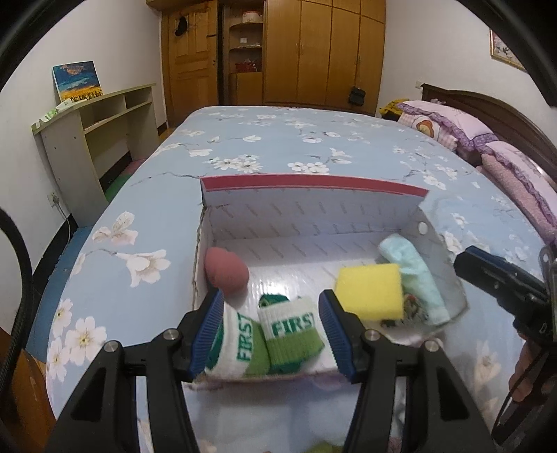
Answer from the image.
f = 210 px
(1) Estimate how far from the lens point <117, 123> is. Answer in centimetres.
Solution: 132.0
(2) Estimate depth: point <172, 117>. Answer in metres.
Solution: 2.659
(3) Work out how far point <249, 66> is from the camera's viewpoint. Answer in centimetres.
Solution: 213.2
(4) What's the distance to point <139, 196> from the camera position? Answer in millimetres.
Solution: 340
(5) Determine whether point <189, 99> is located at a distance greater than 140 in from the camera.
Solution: Nope
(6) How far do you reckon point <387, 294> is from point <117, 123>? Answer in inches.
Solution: 83.9
